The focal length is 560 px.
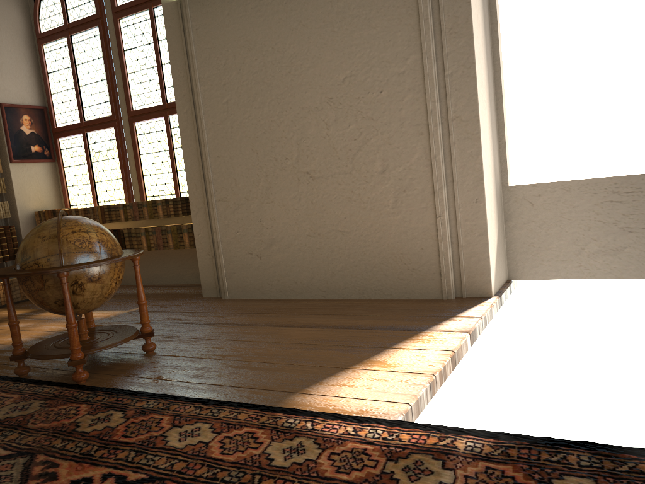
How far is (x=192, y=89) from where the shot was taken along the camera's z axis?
744 centimetres

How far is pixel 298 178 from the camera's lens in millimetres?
6800

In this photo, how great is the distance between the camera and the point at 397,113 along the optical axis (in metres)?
6.09

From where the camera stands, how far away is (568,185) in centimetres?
633

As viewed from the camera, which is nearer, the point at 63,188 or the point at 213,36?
the point at 213,36

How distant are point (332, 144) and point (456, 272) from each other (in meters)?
2.04

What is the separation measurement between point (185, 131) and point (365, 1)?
3.00 meters

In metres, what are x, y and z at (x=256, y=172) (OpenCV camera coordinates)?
(-0.83, -1.02, 7.07)

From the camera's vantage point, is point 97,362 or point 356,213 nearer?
point 97,362

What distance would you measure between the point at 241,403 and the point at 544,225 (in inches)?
173

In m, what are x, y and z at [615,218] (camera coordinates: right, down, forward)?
(3.23, -0.38, 6.16)

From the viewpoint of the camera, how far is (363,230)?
6512 millimetres

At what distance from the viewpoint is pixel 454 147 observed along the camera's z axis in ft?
19.5

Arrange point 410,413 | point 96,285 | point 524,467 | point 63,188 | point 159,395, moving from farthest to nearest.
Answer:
point 63,188 > point 96,285 > point 159,395 > point 410,413 > point 524,467

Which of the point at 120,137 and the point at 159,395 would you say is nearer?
the point at 159,395

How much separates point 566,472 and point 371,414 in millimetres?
1202

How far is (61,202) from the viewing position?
1035cm

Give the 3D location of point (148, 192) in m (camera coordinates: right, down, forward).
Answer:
(-2.91, -1.01, 9.32)

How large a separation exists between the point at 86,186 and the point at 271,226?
4.67m

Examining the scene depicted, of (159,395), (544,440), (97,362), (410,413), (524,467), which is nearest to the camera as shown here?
(524,467)

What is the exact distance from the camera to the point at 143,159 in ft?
30.3

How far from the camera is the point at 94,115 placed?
9.61 metres

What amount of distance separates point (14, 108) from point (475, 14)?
25.8 ft
